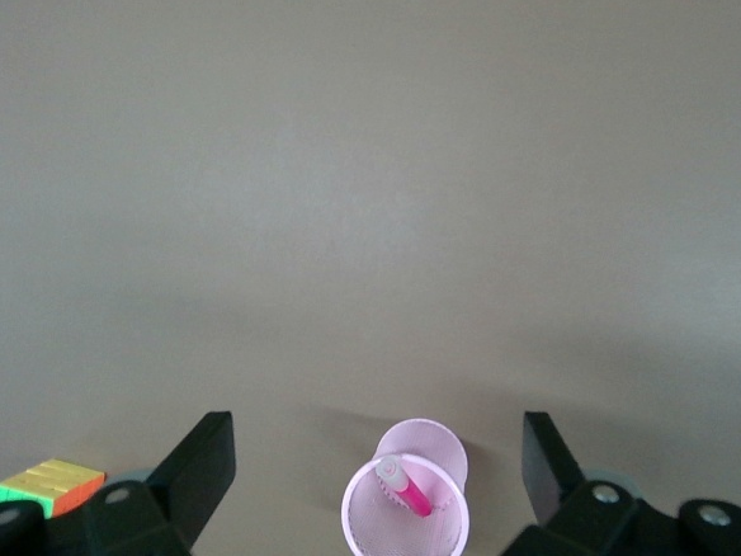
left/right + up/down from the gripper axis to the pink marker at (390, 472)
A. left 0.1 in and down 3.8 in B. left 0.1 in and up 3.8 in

A

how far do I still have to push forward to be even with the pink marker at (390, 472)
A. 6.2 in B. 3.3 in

A

